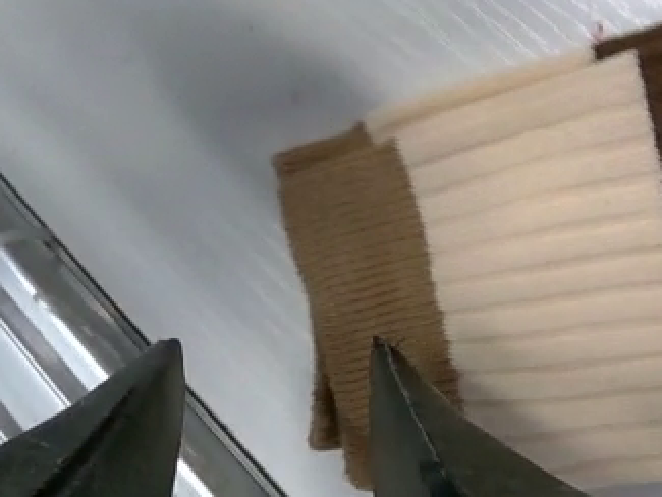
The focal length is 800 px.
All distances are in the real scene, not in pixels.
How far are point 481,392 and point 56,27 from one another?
147mm

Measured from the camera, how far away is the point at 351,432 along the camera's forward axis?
0.18 meters

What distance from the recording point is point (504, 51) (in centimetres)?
15.9

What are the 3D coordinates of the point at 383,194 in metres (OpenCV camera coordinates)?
(0.011, -0.011, 0.172)

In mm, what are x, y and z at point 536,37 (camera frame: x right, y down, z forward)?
(40, -41, 156)

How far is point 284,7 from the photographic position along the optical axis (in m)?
0.18

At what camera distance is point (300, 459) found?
7.57 inches

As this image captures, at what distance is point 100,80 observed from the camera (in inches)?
8.25

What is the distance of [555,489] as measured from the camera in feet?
0.27

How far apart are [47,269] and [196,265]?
5.5 centimetres

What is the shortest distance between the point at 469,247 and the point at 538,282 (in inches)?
0.62

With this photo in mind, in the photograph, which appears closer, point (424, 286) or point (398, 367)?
point (398, 367)

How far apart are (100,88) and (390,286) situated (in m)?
0.10

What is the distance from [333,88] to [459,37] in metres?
0.03

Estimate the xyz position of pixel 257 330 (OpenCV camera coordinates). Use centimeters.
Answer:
(-1.8, 2.0, 19.4)

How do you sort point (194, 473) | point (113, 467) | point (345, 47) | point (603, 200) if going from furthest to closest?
point (194, 473) → point (345, 47) → point (603, 200) → point (113, 467)

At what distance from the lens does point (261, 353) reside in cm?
19.4

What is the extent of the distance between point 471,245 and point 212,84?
0.07 m

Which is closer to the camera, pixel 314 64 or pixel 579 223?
pixel 579 223

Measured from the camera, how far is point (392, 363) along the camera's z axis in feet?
0.43

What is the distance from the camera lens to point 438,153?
0.547ft

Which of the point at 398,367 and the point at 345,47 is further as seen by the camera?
the point at 345,47

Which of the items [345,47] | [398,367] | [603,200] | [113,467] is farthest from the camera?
[345,47]
